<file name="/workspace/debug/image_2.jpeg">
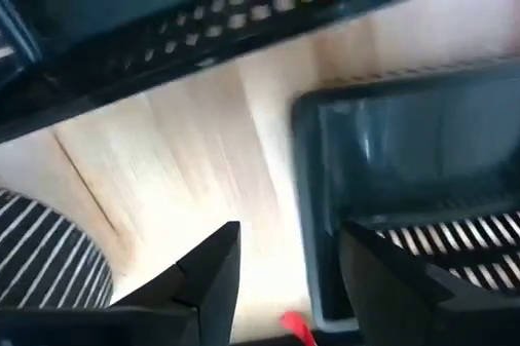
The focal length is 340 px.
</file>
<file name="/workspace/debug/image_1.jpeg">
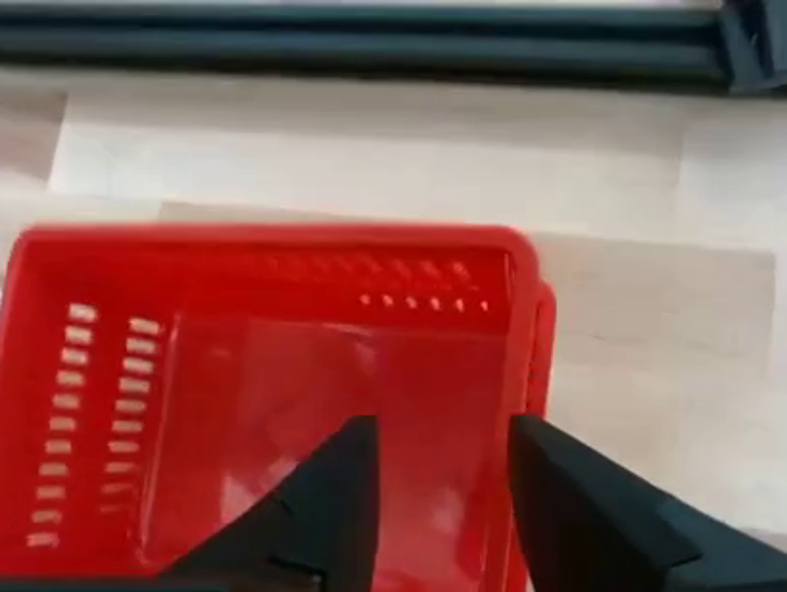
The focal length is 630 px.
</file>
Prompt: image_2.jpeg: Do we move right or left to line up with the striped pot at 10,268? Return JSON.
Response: {"estimate": "left"}

